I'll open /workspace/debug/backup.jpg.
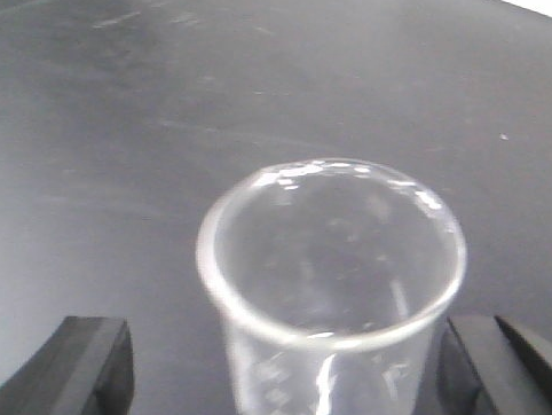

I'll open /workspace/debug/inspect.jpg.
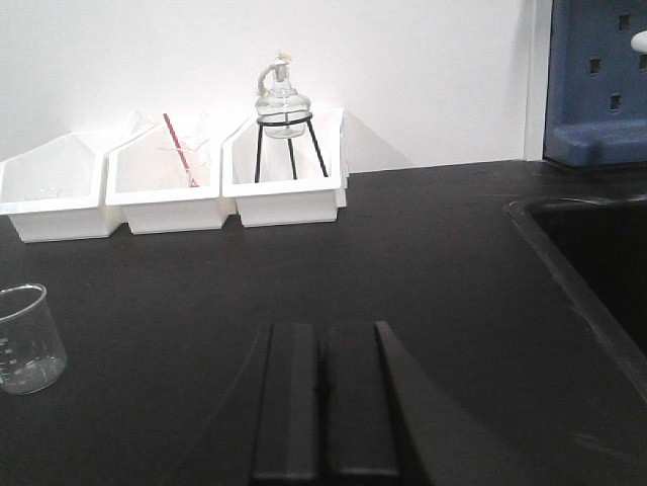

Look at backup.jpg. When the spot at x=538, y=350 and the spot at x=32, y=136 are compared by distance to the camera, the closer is the spot at x=538, y=350.
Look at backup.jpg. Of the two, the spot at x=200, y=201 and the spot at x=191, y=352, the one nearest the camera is the spot at x=191, y=352.
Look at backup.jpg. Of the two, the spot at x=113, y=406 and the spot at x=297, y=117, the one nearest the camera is the spot at x=113, y=406.
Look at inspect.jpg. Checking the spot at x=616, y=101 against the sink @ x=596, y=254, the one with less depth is the sink @ x=596, y=254.
